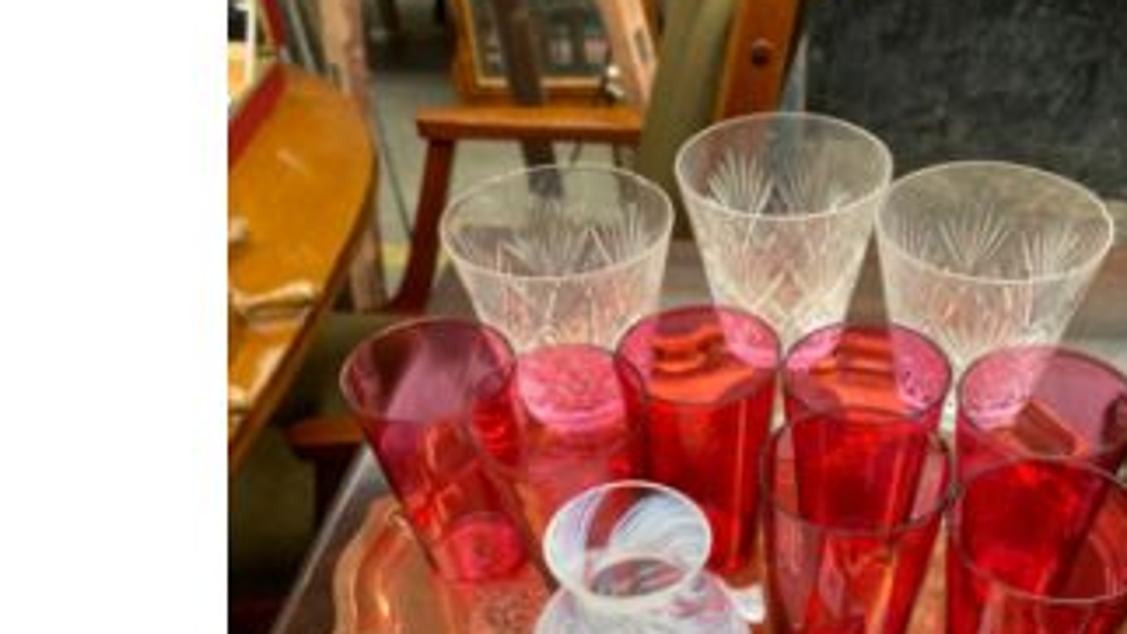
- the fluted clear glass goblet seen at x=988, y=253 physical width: 10.0 cm
